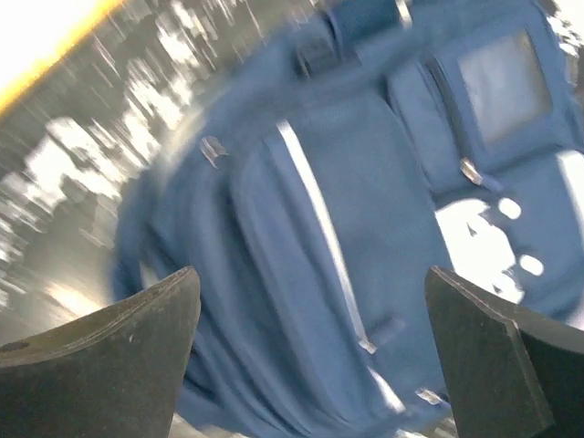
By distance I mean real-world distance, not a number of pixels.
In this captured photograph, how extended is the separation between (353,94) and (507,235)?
19.5 centimetres

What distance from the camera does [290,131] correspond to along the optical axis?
0.864 feet

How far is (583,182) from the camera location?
36.3cm

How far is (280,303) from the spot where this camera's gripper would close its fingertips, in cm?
11.4

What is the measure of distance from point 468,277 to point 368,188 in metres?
0.136

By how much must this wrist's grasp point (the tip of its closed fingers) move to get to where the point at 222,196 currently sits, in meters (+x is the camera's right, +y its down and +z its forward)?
(-0.047, -0.033, 0.107)

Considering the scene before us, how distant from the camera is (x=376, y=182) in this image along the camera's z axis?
11.55 inches

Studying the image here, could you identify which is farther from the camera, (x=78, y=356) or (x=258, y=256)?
(x=258, y=256)

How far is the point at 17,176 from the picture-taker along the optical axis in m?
0.305

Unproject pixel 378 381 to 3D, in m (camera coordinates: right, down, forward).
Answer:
(0.063, 0.119, 0.282)

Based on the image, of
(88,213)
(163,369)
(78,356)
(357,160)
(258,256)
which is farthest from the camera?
(88,213)

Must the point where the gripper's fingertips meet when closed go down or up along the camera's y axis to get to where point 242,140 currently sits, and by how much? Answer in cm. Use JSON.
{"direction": "up", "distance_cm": 7.1}

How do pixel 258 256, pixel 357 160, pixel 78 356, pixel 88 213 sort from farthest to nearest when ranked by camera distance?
pixel 88 213 → pixel 357 160 → pixel 258 256 → pixel 78 356

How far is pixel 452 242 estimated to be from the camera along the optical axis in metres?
0.335

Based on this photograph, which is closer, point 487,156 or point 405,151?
point 405,151

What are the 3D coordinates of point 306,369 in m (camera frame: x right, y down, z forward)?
(0.010, 0.102, 0.267)

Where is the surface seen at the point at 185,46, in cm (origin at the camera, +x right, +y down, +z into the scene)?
(-8.9, -14.5, 34.1)

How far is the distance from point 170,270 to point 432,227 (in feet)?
0.667

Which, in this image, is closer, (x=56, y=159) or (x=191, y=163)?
(x=191, y=163)

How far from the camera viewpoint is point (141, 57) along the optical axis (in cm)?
33.2

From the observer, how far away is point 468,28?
31.7cm

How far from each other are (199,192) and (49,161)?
13.9 centimetres

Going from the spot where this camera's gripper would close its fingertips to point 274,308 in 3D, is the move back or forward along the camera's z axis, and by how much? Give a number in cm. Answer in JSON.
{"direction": "forward", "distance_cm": 11.0}

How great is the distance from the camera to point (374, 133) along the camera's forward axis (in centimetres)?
29.5

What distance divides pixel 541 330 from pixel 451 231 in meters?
0.273

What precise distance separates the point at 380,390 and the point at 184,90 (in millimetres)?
285

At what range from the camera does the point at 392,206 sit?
29.9cm
